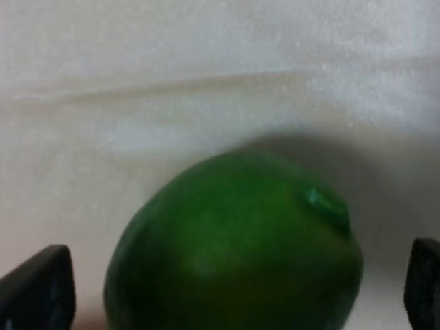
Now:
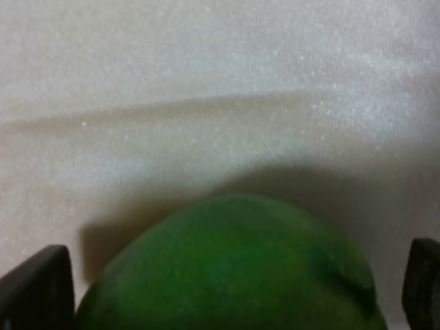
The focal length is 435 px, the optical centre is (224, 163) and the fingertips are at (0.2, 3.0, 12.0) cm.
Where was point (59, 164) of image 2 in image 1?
[103, 130]
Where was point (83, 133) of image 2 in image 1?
[122, 104]
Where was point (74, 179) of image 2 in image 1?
[115, 143]
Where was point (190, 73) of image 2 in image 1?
[208, 56]
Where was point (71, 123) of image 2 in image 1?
[113, 96]
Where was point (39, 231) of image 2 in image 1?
[85, 187]
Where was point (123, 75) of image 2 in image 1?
[155, 58]
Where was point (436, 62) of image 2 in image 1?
[408, 47]
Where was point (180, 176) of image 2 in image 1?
[199, 141]
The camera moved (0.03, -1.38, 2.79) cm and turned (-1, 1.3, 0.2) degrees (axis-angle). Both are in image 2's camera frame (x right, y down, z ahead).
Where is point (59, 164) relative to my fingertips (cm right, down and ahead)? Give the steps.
Match in image 1: (103, 130)
Lens distortion: small
Corrected for the turn = (103, 130) rotated by (1, -1.3, -0.2) degrees = (92, 123)
Disparity in y = 123 − 164 = -41 px
Pixels from centre = 123 − 163 = -40 px
Depth = (focal length × move down − pixels from centre × move ahead) ÷ disparity = (435 × (-1.38) − (-40) × 2.79) ÷ (-41) = (-600.3 − (-111.6)) ÷ (-41) = -488.7 ÷ (-41) = 11.9 cm
Right of the camera = (x − centre x) × depth ÷ focal length = (59 − 224) × 11.9 ÷ 435 = -4.5 cm
Down from the camera = (y − centre y) × depth ÷ focal length = (164 − 163) × 11.9 ÷ 435 = 0.0 cm
From the fingertips = (right, down, depth) − fingertips = (-4.5, 0.0, 11.9) − (0.2, 3.0, 12.0) = (-4.7, -3.0, -0.1) cm
Between the fingers? no
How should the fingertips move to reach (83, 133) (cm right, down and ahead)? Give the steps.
Match in image 1: (122, 104)
Lens distortion: small
Corrected for the turn = (122, 104) rotated by (1, -1.3, -0.2) degrees = (111, 96)
Disparity in y = 96 − 133 = -37 px
Pixels from centre = 96 − 163 = -67 px
Depth = (focal length × move down − pixels from centre × move ahead) ÷ disparity = (435 × (-1.38) − (-67) × 2.79) ÷ (-37) = (-600.3 − (-186.93)) ÷ (-37) = -413.37 ÷ (-37) = 11.2 cm
Right of the camera = (x − centre x) × depth ÷ focal length = (83 − 224) × 11.2 ÷ 435 = -3.6 cm
Down from the camera = (y − centre y) × depth ÷ focal length = (133 − 163) × 11.2 ÷ 435 = -0.8 cm
From the fingertips = (right, down, depth) − fingertips = (-3.6, -0.8, 11.2) − (0.2, 3.0, 12.0) = (-3.8, -3.8, -0.8) cm
Between the fingers? no
